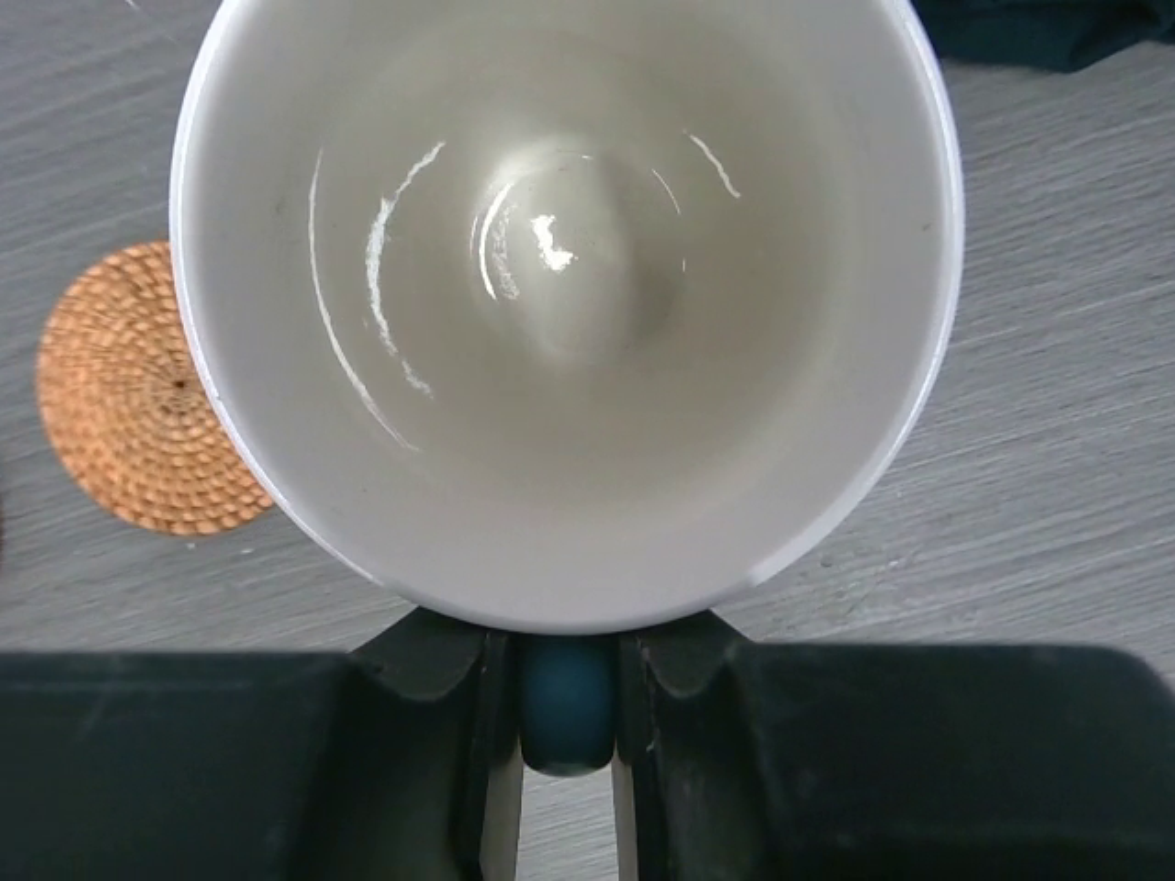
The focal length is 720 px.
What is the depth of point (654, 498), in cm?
9.8
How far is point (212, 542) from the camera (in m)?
0.27
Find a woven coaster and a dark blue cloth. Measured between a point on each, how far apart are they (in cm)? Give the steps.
Woven coaster: at (133, 430), depth ≈ 26.2 cm
Dark blue cloth: at (1054, 35), depth ≈ 23.0 cm
Gap across the image ≈ 34.1 cm
Depth gap = 26.2 - 23.0 = 3.2 cm
Distance = sqrt(gap across the image^2 + depth gap^2) = sqrt(34.1^2 + 3.2^2) = 34.2 cm
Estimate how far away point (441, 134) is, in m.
0.12
